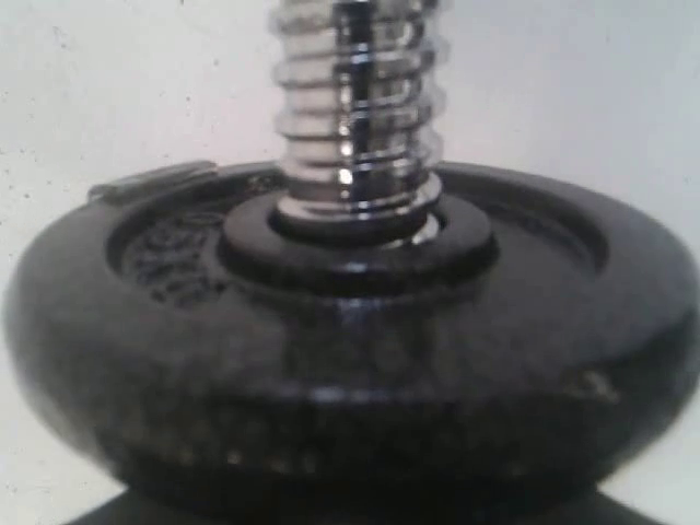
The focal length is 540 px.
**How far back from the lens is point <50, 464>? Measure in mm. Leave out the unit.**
178

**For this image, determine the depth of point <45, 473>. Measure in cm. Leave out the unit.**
17.8

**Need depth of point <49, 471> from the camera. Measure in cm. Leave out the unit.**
17.8

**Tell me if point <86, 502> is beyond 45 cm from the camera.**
nope

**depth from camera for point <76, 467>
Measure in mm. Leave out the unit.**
178

